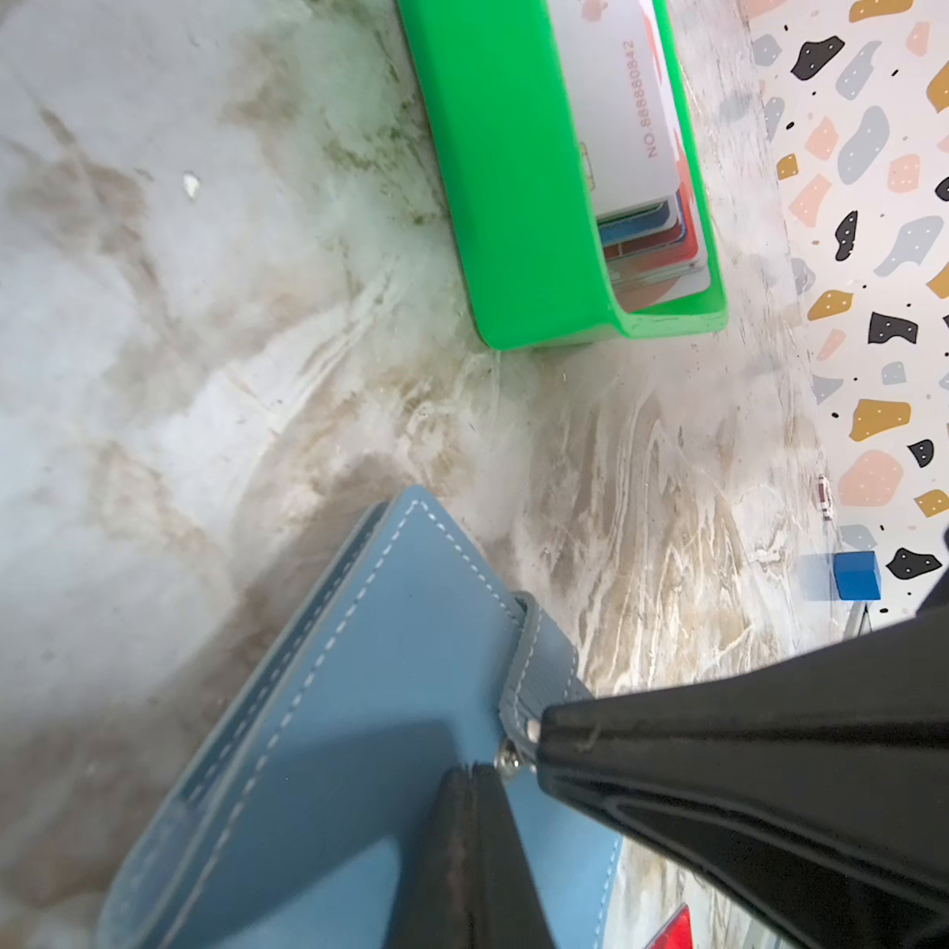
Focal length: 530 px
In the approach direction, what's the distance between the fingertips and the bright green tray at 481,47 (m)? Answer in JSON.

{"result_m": 0.086}

